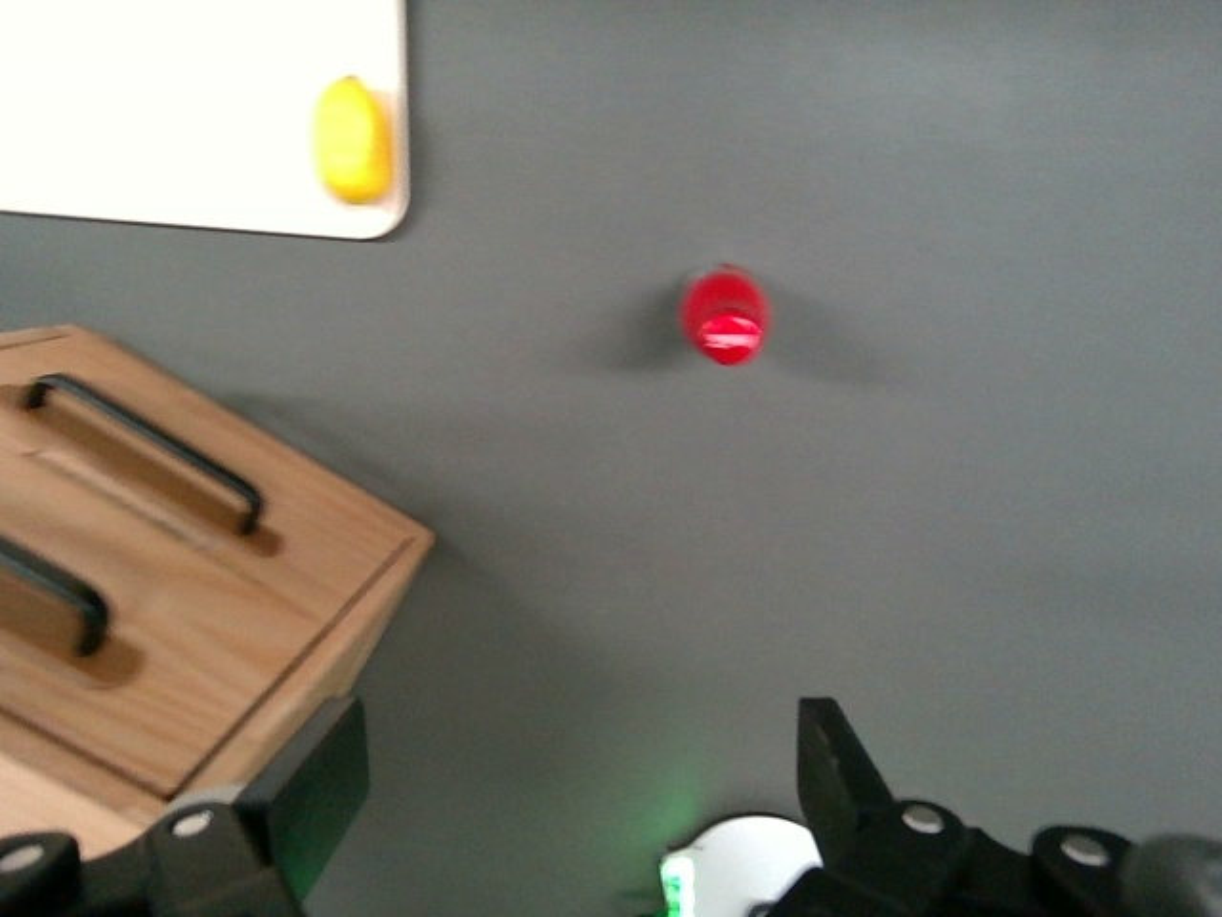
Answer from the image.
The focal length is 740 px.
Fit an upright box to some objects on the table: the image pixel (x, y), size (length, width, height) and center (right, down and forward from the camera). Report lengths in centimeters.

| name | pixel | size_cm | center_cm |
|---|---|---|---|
| red bottle | [724, 314] | [4.8, 3.8, 18.9] | [6.8, -9.8, 46.1] |

